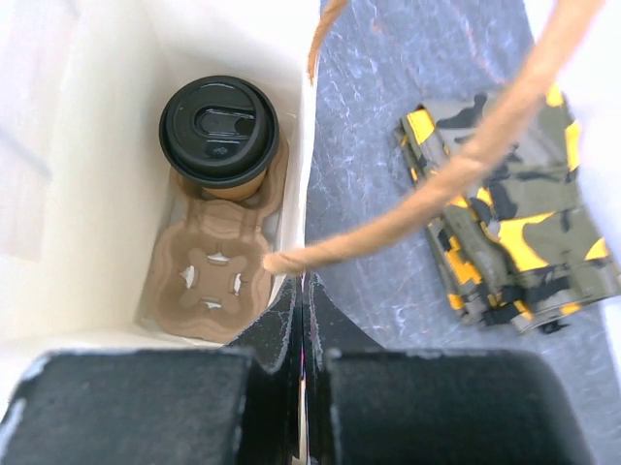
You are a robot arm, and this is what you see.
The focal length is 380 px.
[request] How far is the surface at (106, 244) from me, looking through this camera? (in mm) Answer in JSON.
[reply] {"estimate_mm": 265}
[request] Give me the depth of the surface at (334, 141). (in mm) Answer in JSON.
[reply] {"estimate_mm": 445}
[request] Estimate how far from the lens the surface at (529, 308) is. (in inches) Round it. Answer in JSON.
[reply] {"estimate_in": 16}
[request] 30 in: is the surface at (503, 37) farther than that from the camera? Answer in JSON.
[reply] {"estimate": false}
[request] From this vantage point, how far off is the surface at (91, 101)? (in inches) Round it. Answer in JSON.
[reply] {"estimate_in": 9}
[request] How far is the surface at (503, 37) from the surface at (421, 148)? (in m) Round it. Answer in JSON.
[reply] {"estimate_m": 0.28}
